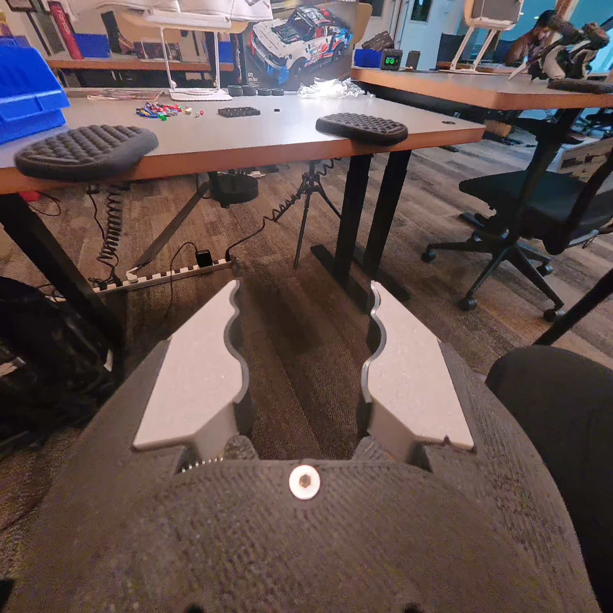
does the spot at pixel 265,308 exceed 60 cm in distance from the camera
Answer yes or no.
yes
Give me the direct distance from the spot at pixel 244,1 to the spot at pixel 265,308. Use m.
0.965 m
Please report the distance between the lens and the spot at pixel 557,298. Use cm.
114.9 cm
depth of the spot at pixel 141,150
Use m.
0.379 m
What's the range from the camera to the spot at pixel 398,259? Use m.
1.497 m
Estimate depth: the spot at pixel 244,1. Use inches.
27.5 in
